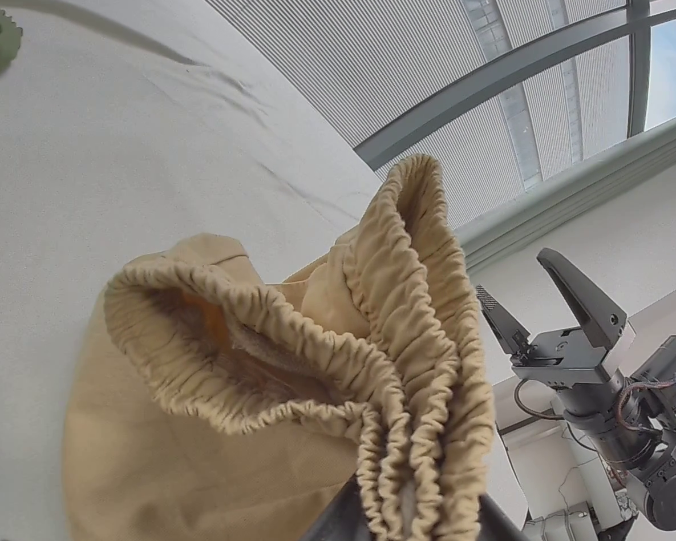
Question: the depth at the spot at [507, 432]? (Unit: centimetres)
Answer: about 183 centimeters

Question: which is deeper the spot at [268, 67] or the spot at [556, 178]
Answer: the spot at [556, 178]

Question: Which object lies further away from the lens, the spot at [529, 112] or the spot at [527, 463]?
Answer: the spot at [527, 463]

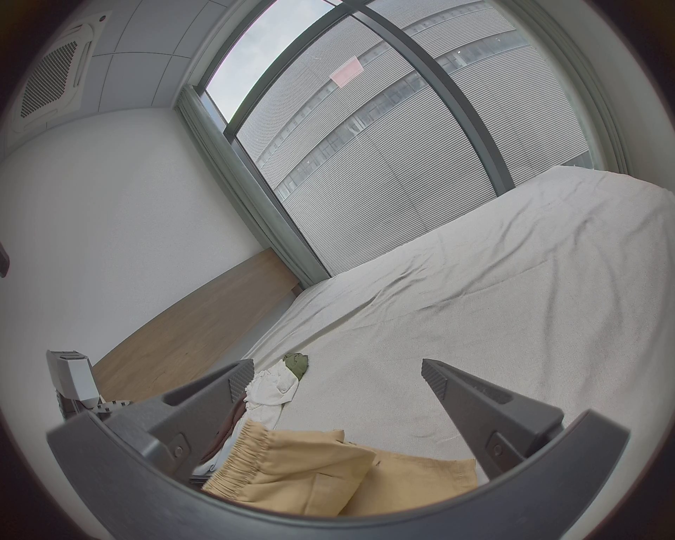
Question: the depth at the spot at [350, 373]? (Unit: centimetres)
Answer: about 40 centimeters

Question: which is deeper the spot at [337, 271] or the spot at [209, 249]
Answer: the spot at [337, 271]

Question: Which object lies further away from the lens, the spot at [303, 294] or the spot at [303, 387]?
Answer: the spot at [303, 294]

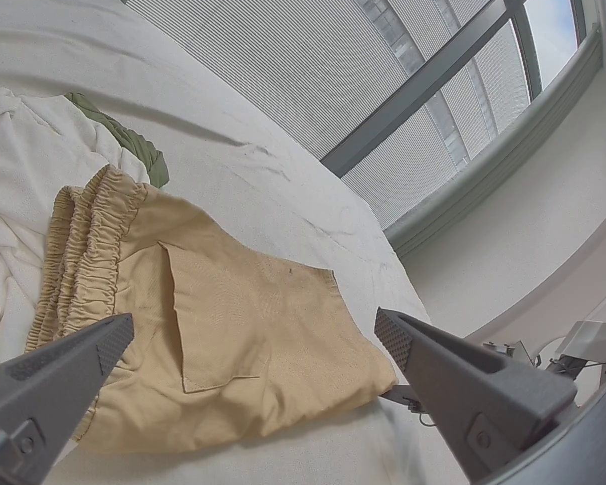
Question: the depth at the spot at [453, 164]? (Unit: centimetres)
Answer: about 167 centimeters

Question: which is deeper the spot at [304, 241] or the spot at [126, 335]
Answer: the spot at [304, 241]

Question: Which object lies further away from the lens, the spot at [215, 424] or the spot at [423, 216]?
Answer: the spot at [423, 216]

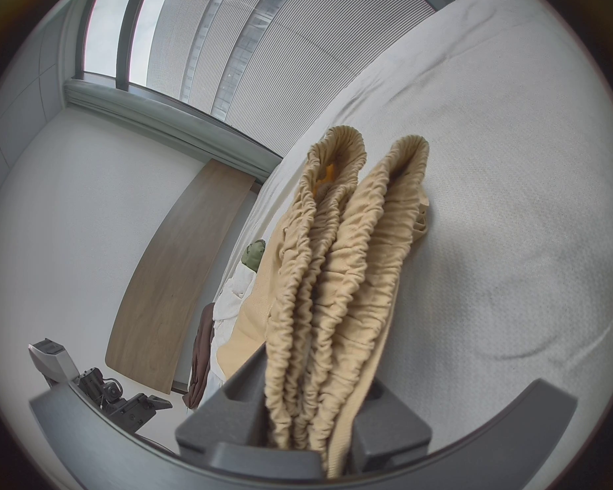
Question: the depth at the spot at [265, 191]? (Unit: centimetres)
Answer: about 91 centimeters

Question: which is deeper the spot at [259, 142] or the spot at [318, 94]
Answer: the spot at [259, 142]

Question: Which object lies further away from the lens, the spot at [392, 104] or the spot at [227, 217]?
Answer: the spot at [227, 217]

